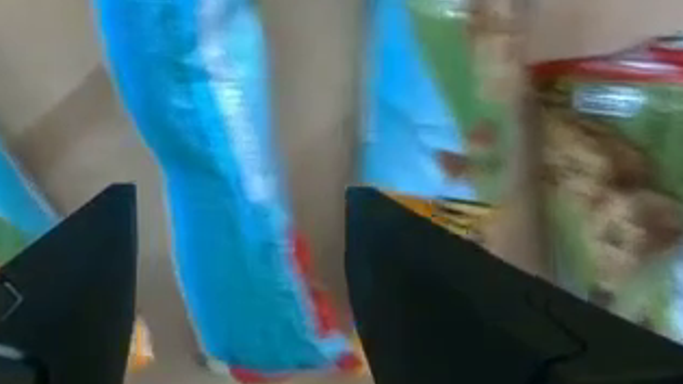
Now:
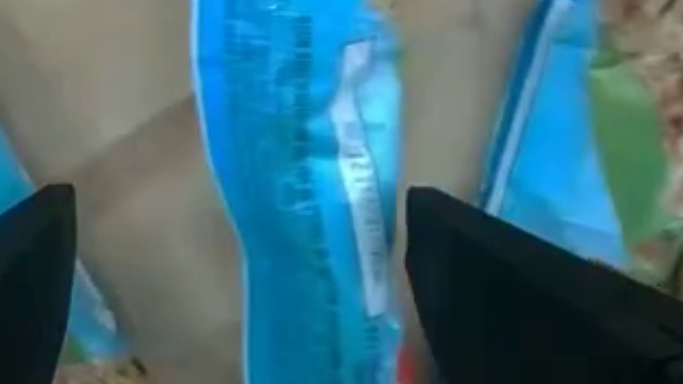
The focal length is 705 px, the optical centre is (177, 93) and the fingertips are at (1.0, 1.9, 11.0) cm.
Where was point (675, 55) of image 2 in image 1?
out of view
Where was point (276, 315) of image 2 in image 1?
[189, 211]
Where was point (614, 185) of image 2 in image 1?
[442, 87]
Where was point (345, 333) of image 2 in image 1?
[242, 220]
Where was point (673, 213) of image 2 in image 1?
[488, 103]
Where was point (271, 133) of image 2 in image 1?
[159, 67]
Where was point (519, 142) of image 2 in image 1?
[373, 65]
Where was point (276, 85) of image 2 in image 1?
[156, 29]
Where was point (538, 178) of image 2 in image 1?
[389, 91]
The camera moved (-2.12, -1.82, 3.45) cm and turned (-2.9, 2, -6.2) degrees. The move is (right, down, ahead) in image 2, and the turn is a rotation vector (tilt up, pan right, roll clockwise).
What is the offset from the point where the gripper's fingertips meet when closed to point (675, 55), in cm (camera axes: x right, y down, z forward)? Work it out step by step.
In image 1: out of view, so can't triangulate
Estimated depth ~ 10.8 cm
Right of the camera = (x - centre x) * depth / focal length = (675 - 177) * 10.8 / 705 = 7.6 cm
Down from the camera = (y - centre y) * depth / focal length = (55 - 93) * 10.8 / 705 = -0.6 cm
Offset = (right, down, depth) - fingertips = (7.6, -0.6, 10.8) - (1.0, 1.9, 11.0) = (6.6, -2.5, -0.2) cm
Is that point where the fingertips would close? no
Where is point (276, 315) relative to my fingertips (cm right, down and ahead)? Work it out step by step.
In image 1: (189, 211)
Lens distortion: small
Corrected for the turn = (189, 211) rotated by (2.9, -2, 6.2) degrees = (154, 174)
Parallax in y = 174 - 315 = -141 px
Pixels from centre = 174 - 93 = 81 px
Depth = (focal length * move down - pixels from centre * move ahead) / parallax = (705 * (-1.82) - 81 * 3.45) / (-141) = (-1283.1 - 279.45) / (-141) = -1562.55 / (-141) = 11.1 cm
Right of the camera = (x - centre x) * depth / focal length = (276 - 177) * 11.1 / 705 = 1.6 cm
Down from the camera = (y - centre y) * depth / focal length = (315 - 93) * 11.1 / 705 = 3.5 cm
Offset = (right, down, depth) - fingertips = (1.6, 3.5, 11.1) - (1.0, 1.9, 11.0) = (0.6, 1.6, 0.1) cm
Is that point where the fingertips would close? maybe
